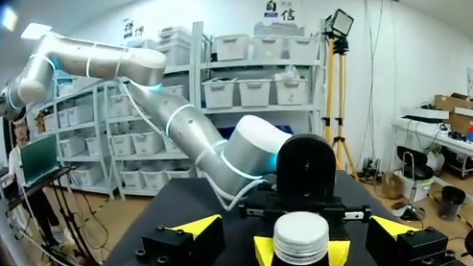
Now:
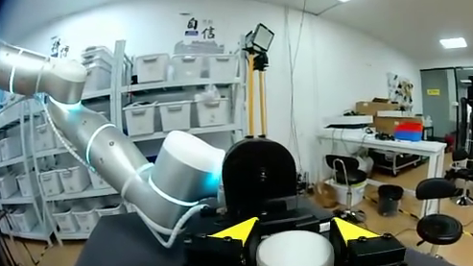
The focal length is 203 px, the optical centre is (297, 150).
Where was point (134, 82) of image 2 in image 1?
[214, 59]
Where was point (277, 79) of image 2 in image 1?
[358, 63]
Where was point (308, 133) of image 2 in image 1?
[385, 120]
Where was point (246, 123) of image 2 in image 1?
[323, 105]
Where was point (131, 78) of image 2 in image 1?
[211, 55]
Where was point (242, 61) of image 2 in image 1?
[322, 45]
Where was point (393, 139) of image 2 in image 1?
[465, 140]
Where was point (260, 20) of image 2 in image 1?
[339, 5]
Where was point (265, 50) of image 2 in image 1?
[345, 35]
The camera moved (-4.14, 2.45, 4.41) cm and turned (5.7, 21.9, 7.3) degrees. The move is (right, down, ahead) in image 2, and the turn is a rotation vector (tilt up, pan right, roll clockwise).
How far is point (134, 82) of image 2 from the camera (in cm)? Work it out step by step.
Same point in image 1: (214, 59)
Lens distortion: too large to triangulate
Depth ≈ 132.5 cm
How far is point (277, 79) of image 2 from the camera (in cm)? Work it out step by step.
Same point in image 1: (358, 63)
Lens distortion: too large to triangulate
Depth ≈ 240.8 cm
